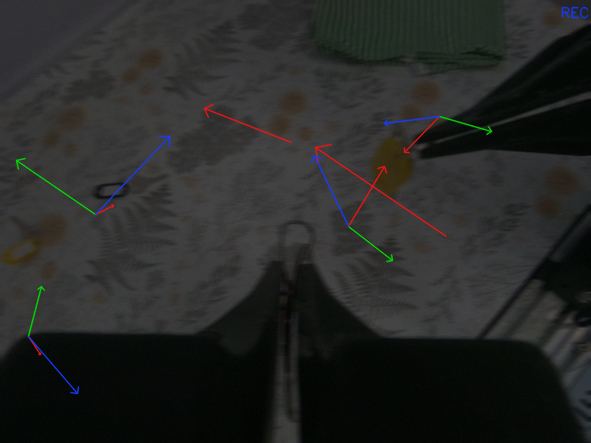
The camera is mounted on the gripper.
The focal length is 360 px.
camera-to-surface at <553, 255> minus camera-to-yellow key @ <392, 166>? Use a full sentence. Along the optical axis, the surface at <553, 255> is offset behind the yellow key @ <392, 166> by 24.7cm.
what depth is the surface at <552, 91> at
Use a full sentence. The surface at <552, 91> is at a depth of 11.5cm.
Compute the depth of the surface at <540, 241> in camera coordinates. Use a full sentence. The camera sees the surface at <540, 241> at a depth of 41.7cm.
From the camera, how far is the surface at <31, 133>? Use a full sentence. Judging by eye, the surface at <31, 133> is 52.1cm from the camera.
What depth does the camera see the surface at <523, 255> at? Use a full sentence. Measured from the camera, the surface at <523, 255> is 41.4cm away.
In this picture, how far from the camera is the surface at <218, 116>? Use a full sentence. The distance from the camera to the surface at <218, 116> comes out to 50.4cm.
